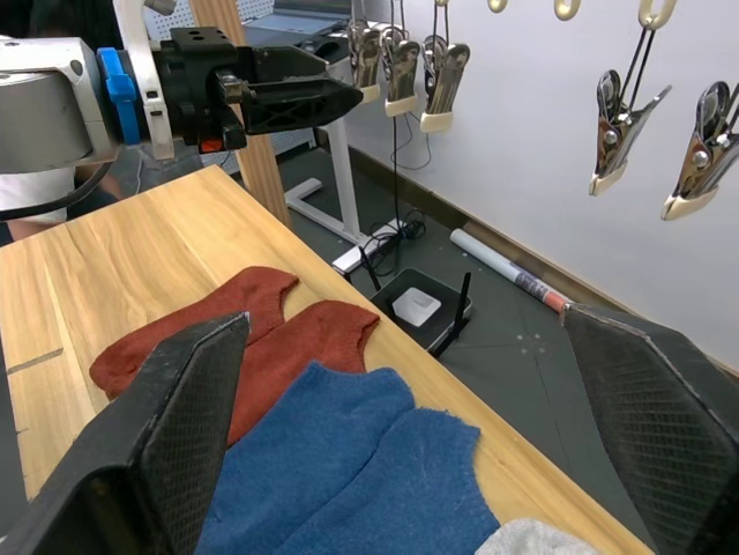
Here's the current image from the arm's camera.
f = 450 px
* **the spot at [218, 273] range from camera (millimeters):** 476
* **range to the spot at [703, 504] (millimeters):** 62
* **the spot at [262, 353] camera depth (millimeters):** 376
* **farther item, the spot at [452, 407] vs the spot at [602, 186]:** spot at [452, 407]
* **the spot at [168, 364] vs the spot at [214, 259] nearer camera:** spot at [168, 364]
